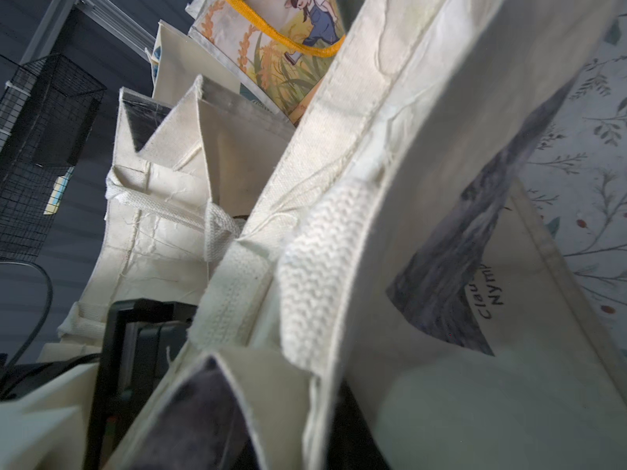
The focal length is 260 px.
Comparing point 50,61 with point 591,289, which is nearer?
point 591,289

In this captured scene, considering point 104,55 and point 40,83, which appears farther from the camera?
point 104,55

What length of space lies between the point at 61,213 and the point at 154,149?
0.611 metres

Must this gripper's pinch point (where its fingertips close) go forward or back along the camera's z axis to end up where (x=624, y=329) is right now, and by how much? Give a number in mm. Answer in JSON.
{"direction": "forward", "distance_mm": 121}

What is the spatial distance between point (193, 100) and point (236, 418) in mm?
169

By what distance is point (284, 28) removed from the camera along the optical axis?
400 millimetres

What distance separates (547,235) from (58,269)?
2.868 feet

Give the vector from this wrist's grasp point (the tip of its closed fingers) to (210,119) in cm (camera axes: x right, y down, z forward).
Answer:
(-6.7, -11.9, 7.4)

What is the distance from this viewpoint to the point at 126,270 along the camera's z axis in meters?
0.321

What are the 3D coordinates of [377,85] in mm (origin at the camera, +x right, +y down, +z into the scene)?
(20, -44, 81)

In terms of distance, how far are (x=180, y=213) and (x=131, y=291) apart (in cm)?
12.2

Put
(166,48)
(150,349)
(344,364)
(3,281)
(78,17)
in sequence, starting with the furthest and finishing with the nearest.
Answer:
(78,17)
(3,281)
(166,48)
(150,349)
(344,364)

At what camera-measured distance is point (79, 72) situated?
61.7cm

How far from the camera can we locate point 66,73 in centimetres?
60.0

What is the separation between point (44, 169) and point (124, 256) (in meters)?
0.441

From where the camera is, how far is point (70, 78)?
604 mm

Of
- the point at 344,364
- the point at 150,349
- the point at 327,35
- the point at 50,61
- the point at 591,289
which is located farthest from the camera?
the point at 50,61

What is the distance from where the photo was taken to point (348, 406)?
0.204 feet

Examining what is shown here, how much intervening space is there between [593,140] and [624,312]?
152 mm

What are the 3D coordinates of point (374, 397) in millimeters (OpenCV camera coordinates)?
(18, 46, 81)

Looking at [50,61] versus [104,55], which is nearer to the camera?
[50,61]

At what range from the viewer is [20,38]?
55.7 centimetres

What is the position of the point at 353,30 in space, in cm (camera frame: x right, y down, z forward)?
(1.3, -6.3, 8.6)

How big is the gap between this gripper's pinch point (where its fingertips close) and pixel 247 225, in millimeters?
58

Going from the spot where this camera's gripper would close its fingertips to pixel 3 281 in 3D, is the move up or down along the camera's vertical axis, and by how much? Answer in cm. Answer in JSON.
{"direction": "down", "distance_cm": 3.8}

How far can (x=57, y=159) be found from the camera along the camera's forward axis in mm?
523

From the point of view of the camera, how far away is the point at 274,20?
0.388 metres
